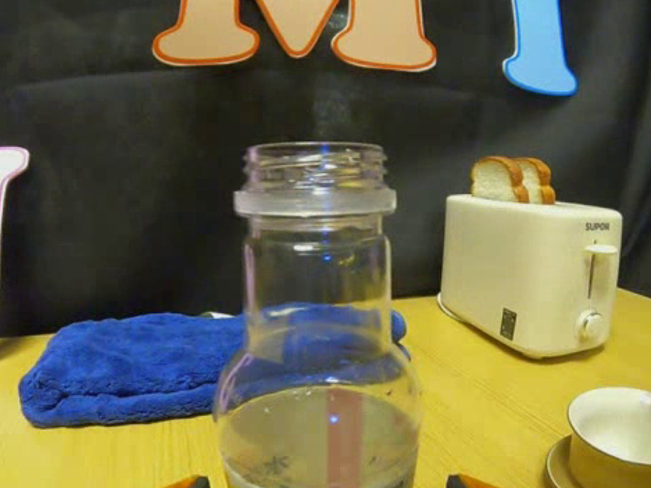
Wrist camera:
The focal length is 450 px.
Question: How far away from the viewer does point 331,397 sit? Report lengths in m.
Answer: 0.09 m.

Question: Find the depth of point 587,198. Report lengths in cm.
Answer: 65 cm.

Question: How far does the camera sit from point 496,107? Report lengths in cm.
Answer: 56 cm.

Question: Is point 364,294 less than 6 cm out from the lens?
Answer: No.

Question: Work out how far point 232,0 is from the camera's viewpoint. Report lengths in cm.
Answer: 42 cm.

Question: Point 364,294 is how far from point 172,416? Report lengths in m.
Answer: 0.25 m.

